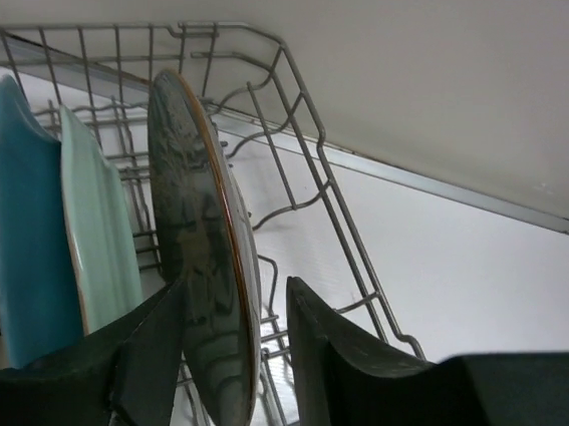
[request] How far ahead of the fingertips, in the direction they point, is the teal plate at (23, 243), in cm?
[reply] 0.9 cm.
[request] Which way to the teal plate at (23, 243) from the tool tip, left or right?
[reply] Left.
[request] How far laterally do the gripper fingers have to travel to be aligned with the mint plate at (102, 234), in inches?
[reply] Left: 2.0 in.
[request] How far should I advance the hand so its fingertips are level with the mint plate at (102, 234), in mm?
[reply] 17 mm.
